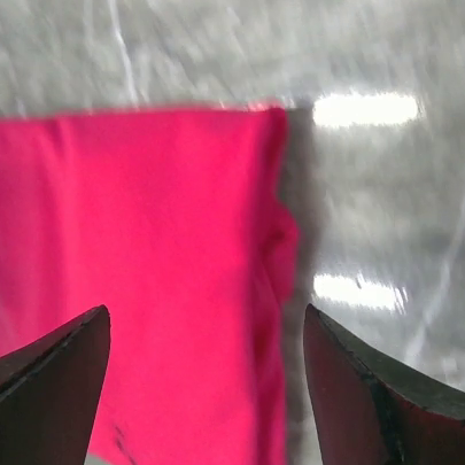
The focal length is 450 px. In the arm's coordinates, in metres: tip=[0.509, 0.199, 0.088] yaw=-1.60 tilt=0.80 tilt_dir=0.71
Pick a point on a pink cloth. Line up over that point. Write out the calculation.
Pink cloth: pixel (148, 215)
Where the gripper would land: (288, 269)
Gap right in the image ≈ -0.069 m
Gap up in the image ≈ 0.018 m
Image right, in the arm's axes = (cos(yaw), sin(yaw)) = (cos(-1.60), sin(-1.60)) = (-0.029, -1.000)
Image up, in the arm's axes = (-sin(yaw), cos(yaw)) = (1.000, -0.029)
Move = gap right × image right + gap up × image up = -0.069 × (-0.029, -1.000) + 0.018 × (1.000, -0.029) = (0.020, 0.068) m
New position = tip + move = (0.509, 0.199) + (0.020, 0.068) = (0.529, 0.267) m
Length of the move = √(0.020² + 0.068²) = 0.071 m
Lined up to begin with (within 0.02 m)? 0.071 ≥ 0.02, so no
